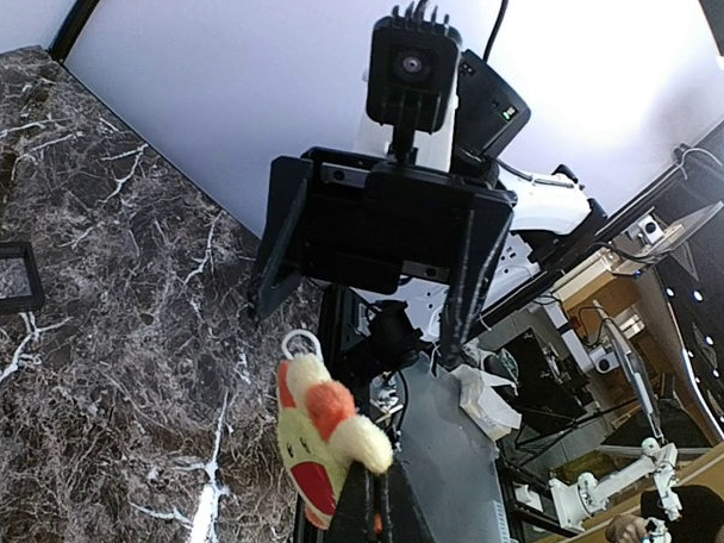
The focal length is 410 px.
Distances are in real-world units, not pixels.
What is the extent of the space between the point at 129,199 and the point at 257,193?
10.06 inches

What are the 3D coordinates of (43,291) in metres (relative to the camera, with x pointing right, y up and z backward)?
(-0.300, -0.020, -0.304)

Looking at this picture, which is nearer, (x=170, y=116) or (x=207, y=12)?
(x=207, y=12)

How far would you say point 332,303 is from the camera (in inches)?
30.34

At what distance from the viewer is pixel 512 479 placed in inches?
32.71

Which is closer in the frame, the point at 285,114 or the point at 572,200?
the point at 572,200

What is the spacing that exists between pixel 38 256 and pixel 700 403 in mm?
5898

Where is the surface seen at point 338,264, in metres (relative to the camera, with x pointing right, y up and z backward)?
(-0.012, 0.003, -0.217)

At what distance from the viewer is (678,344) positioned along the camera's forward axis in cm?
402.3

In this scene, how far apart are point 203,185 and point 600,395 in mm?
3889

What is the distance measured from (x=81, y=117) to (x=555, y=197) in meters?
0.659

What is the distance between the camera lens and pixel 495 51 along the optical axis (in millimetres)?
574

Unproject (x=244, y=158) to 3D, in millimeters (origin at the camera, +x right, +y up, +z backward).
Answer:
(-203, 194, -670)

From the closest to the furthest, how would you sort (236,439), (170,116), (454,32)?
(454,32) → (236,439) → (170,116)

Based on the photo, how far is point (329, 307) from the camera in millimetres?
761

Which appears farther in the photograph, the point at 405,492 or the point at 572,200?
the point at 572,200

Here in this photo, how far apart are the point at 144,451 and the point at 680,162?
0.987 meters

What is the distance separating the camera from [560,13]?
52.8 cm

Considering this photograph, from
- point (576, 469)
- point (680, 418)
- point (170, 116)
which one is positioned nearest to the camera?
point (170, 116)

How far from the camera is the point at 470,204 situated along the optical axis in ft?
0.596

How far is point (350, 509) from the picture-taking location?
7.2 cm

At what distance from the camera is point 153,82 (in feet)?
1.927

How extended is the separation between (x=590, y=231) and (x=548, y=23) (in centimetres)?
36.9
